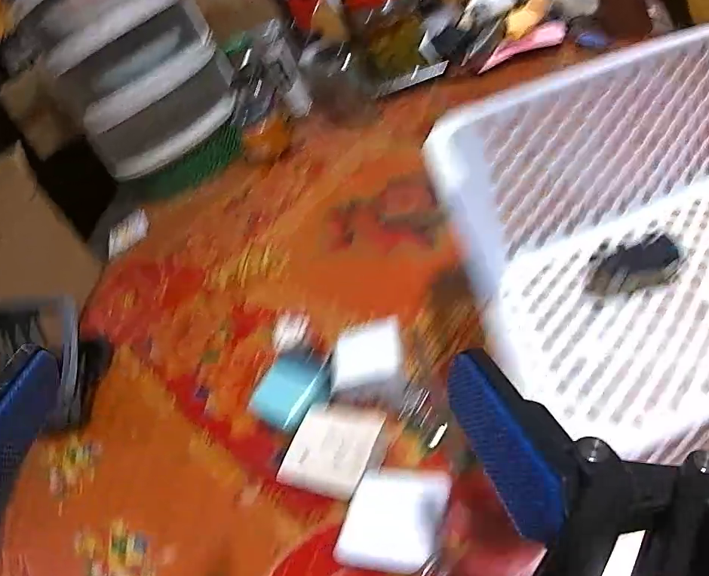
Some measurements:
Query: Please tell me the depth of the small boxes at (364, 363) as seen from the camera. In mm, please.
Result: 286 mm.
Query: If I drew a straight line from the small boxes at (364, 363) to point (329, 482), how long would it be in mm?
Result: 79 mm.
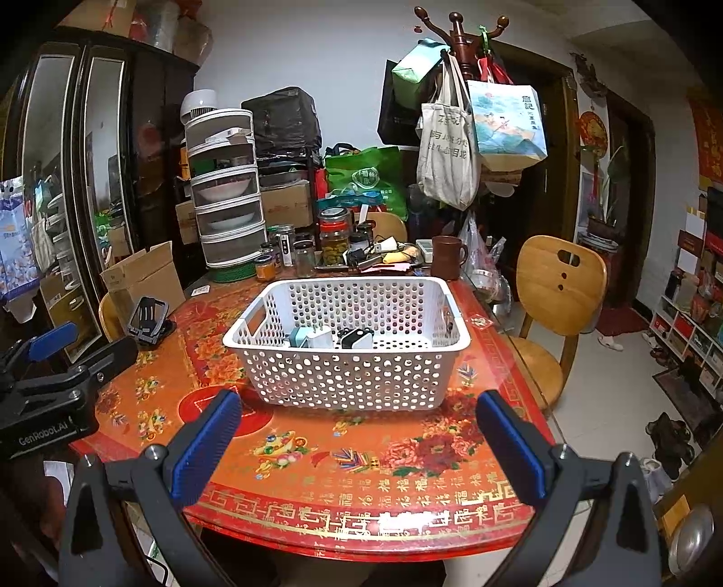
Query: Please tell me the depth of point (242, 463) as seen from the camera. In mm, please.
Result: 302 mm.
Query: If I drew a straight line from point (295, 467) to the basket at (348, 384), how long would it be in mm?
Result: 129 mm.
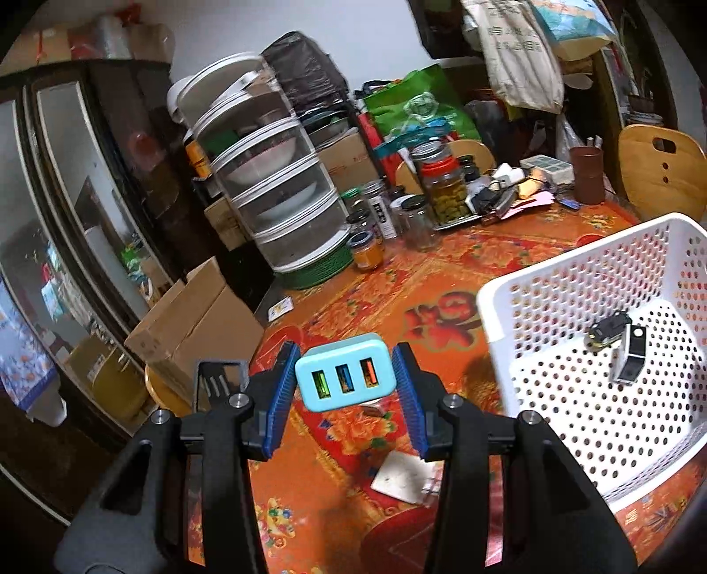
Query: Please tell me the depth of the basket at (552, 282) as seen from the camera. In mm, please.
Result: 202 mm.
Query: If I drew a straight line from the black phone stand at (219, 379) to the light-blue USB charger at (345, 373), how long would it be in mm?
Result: 345 mm.
